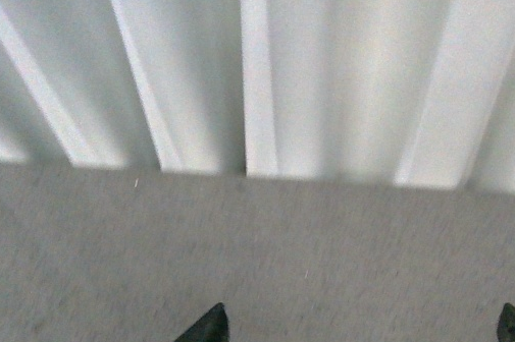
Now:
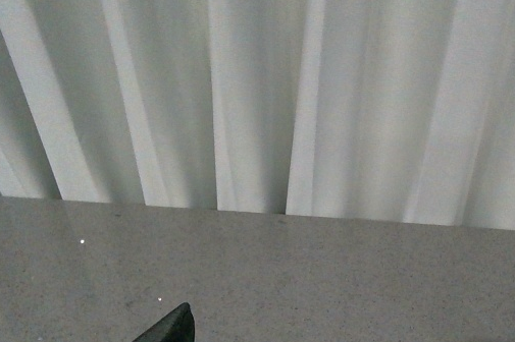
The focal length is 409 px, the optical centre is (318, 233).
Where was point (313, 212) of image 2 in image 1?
[281, 170]
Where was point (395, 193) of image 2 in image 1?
[385, 147]
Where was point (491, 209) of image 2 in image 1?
[509, 165]
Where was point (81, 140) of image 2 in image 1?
out of view
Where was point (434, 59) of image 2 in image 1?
out of view
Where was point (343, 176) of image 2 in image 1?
[315, 128]
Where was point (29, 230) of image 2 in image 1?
out of view
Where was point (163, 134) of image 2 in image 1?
[66, 78]
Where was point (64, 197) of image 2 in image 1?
out of view
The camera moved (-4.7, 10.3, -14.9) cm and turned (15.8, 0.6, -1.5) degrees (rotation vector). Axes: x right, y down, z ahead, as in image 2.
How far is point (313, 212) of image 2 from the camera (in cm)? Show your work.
Same point in image 1: (281, 170)
Lens distortion: small
With the camera's turn undone = (281, 170) rotated by (-15.8, -0.6, 1.5) degrees = (277, 283)
Shift in y = 283 - 212 = 71 px
Pixels from centre = 283 - 233 = 50 px
Depth = (focal length · move down - pixels from centre · move ahead) / shift = (409 · 10.3 - 50 · (-14.9)) / 71 = (4212.7 - (-745)) / 71 = 4957.7 / 71 = 69.8 cm
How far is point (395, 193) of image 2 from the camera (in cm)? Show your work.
Same point in image 1: (385, 147)
Lens distortion: small
With the camera's turn undone = (385, 147) rotated by (-15.8, -0.6, 1.5) degrees = (380, 263)
Shift in y = 263 - 193 = 70 px
Pixels from centre = 263 - 233 = 30 px
Depth = (focal length · move down - pixels from centre · move ahead) / shift = (409 · 10.3 - 30 · (-14.9)) / 70 = (4212.7 - (-447)) / 70 = 4659.7 / 70 = 66.6 cm
